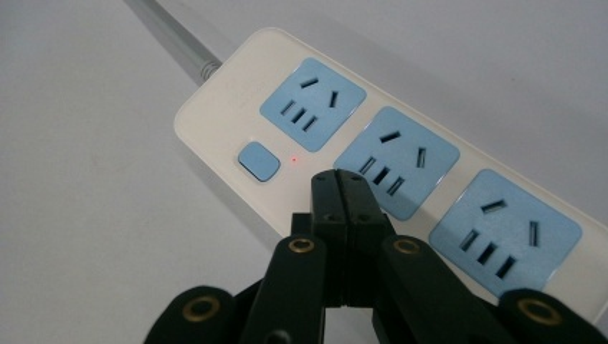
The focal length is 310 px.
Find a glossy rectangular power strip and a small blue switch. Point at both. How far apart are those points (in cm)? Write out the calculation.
Glossy rectangular power strip: pixel (286, 118), depth ≈ 12.9 cm
Small blue switch: pixel (258, 161), depth ≈ 12.6 cm
Gap in the image plane ≈ 2.1 cm
Depth gap = 12.9 - 12.6 = 0.3 cm
Total distance = √(gap in the image plane² + depth gap²) = √(2.1² + 0.3²) = 2.1 cm
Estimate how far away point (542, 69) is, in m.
0.141
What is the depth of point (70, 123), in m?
0.196
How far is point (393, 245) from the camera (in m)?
0.069
